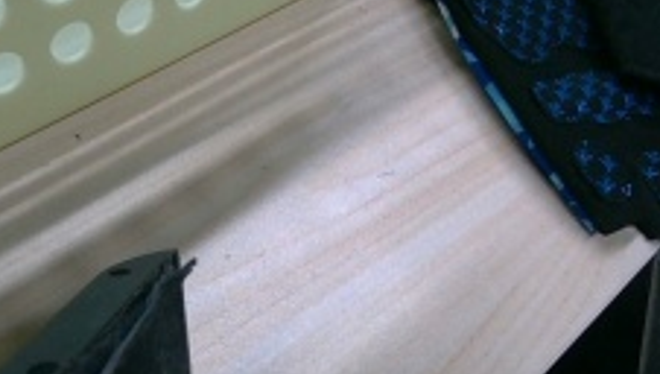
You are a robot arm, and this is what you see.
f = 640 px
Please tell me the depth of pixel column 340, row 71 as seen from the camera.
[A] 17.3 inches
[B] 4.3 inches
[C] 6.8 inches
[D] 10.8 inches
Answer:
C
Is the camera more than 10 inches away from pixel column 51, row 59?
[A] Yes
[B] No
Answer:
B
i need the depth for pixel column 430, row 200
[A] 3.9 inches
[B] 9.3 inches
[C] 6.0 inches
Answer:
C
